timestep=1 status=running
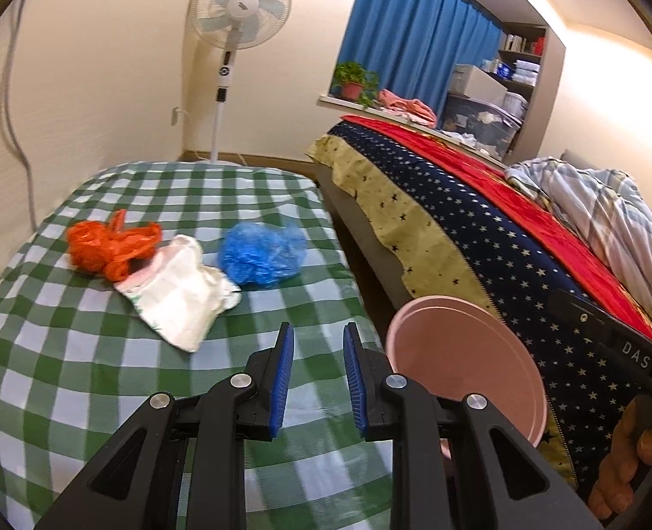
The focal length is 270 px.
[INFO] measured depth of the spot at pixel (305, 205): 433 mm
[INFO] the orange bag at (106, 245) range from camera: 200 mm
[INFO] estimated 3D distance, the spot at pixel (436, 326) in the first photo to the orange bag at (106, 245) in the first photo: 426 mm
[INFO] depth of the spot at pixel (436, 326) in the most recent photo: 361 mm
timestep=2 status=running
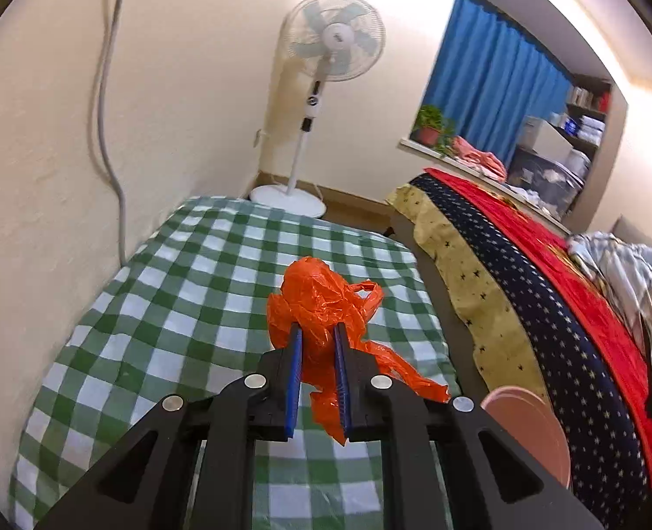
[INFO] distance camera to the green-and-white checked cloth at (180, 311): 271 mm
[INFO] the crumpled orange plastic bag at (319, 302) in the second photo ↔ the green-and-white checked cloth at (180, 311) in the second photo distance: 223 mm
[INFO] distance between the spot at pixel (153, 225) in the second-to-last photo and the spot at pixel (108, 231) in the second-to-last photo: 57 mm
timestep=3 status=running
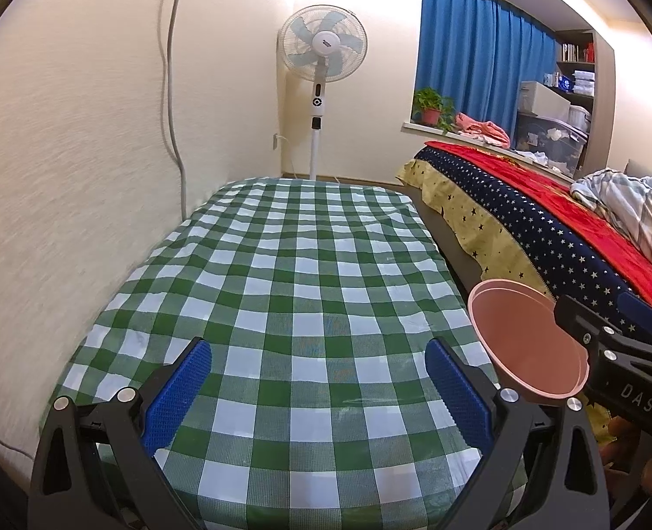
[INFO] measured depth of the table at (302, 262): 380 mm
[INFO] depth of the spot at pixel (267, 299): 307 mm
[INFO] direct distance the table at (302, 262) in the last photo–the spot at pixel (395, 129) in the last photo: 1478 mm
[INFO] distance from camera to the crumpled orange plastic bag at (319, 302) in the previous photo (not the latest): 121 mm
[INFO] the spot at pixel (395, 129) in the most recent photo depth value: 1496 mm
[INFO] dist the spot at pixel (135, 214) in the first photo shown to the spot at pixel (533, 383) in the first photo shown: 614 mm
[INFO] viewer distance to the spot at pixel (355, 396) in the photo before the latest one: 72 mm
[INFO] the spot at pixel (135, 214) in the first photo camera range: 316 mm
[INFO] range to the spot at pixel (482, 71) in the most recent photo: 1636 mm
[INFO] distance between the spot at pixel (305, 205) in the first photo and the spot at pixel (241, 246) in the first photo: 186 mm
